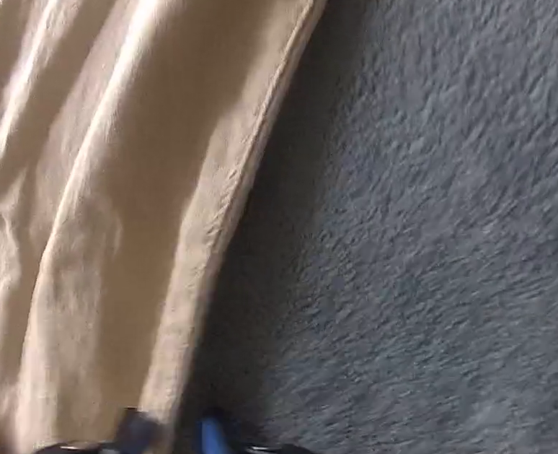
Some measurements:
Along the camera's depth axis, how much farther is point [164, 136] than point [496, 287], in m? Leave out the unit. 0.020
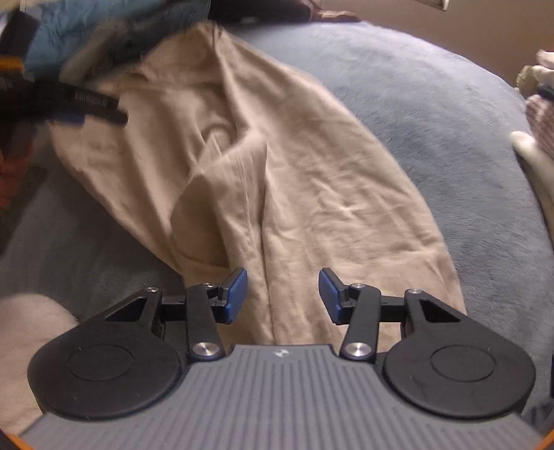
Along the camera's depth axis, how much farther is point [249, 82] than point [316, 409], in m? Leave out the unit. 0.285
